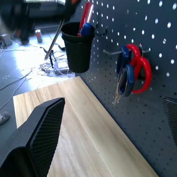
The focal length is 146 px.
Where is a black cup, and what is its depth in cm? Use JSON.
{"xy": [77, 46], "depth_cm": 34.0}
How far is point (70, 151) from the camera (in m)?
0.402
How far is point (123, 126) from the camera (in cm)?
44.7
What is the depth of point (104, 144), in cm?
41.7
